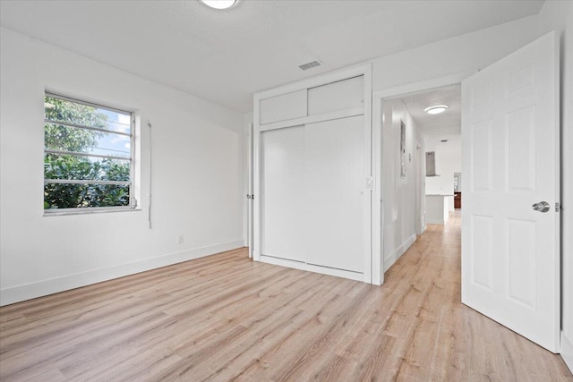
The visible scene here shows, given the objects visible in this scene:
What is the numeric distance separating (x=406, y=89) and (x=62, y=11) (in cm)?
333

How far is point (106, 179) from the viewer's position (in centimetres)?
342

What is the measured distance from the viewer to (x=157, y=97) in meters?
3.83

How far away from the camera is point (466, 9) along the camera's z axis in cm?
225

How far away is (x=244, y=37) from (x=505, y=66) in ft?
7.53

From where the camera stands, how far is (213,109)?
185 inches

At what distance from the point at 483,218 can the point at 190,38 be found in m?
3.25

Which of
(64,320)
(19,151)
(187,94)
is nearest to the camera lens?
(64,320)

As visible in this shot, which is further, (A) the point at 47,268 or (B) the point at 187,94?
(B) the point at 187,94

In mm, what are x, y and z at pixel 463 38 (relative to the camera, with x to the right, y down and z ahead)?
(1723, -1483, 2605)

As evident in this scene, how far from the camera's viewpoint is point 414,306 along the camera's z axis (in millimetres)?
2479

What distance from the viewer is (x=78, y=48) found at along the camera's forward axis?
2.91 metres

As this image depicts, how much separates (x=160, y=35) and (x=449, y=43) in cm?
288

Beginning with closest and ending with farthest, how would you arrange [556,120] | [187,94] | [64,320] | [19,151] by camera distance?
[556,120] < [64,320] < [19,151] < [187,94]

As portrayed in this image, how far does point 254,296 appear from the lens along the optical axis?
8.91 ft

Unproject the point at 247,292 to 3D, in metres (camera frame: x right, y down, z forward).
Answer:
(-0.41, 1.07, 2.84)

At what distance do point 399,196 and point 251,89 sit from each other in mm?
2916

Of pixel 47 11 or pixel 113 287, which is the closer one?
pixel 47 11

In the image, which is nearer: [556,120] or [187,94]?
[556,120]

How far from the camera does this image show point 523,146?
197 centimetres

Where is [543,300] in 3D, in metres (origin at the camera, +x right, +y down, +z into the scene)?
(1.75, 0.74, 1.82)

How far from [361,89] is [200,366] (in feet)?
10.3

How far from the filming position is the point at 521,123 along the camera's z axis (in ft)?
6.50
